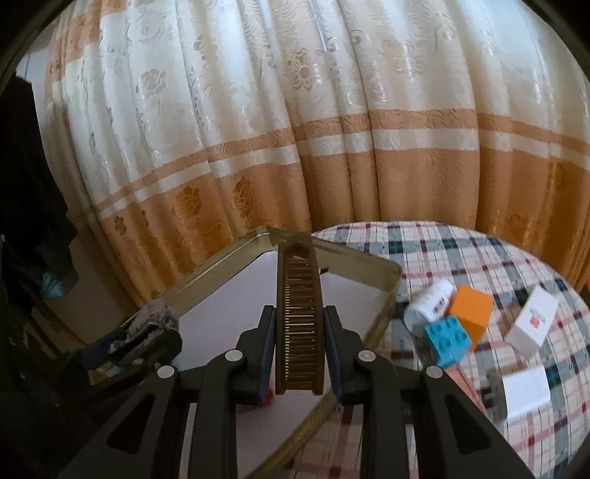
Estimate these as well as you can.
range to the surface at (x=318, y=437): 13cm
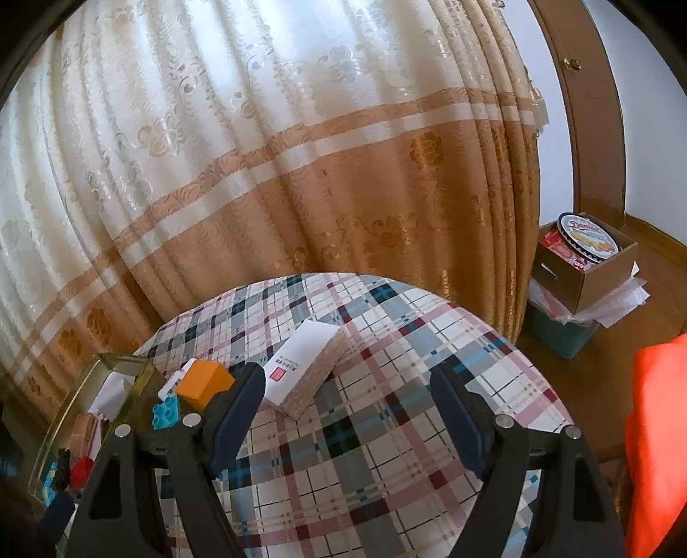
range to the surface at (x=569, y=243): 56cm
